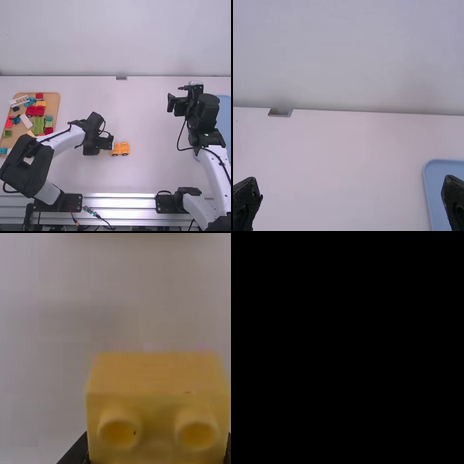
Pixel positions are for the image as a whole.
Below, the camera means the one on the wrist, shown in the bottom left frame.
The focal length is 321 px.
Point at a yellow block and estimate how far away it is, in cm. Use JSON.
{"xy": [158, 378], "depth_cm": 8.2}
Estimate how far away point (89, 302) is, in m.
0.11
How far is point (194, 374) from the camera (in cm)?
8.4
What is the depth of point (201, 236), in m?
0.10
